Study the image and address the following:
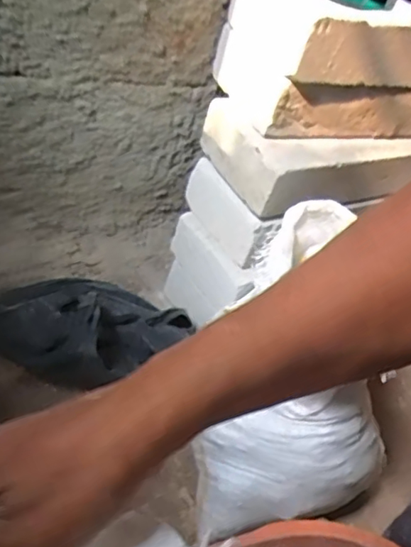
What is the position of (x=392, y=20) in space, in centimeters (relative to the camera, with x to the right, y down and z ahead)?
(26.7, -35.8, 79.5)

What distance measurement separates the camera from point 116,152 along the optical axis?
3.166ft

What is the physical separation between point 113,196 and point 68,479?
82.6 centimetres

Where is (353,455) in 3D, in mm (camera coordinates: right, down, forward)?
(216, 265, 779)

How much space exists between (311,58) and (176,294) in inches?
19.21

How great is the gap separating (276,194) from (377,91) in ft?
0.764

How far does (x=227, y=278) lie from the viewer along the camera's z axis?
37.46 inches

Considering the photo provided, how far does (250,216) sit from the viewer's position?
2.943ft

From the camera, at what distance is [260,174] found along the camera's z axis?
0.847m

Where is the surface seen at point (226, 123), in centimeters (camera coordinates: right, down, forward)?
(3.7, -24.5, 92.7)

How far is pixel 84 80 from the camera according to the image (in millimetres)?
829

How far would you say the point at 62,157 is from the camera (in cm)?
91.8

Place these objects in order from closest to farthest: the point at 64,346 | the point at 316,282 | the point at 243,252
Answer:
the point at 316,282
the point at 64,346
the point at 243,252

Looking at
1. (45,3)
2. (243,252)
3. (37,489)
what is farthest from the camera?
(243,252)

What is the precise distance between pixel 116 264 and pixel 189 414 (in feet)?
2.755

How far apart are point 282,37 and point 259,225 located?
294 millimetres

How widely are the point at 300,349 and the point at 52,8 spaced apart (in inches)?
25.30

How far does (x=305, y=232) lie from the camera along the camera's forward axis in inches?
34.05

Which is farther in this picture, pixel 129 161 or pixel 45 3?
pixel 129 161

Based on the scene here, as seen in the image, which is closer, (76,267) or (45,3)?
(45,3)

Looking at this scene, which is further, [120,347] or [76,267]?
[76,267]

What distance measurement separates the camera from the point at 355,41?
30.36 inches

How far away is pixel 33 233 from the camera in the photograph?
3.243 ft
